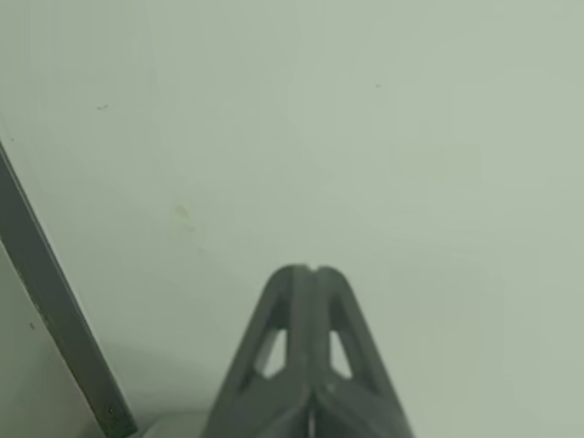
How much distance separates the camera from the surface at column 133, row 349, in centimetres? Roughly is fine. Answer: 80 cm
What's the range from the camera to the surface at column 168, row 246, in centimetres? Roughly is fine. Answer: 72 cm
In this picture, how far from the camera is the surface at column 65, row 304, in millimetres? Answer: 779 mm
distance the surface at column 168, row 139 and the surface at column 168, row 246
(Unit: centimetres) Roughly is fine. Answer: 12 cm
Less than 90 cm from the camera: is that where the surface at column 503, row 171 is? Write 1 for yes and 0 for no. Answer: 1
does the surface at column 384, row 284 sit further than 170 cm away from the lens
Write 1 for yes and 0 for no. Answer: 0
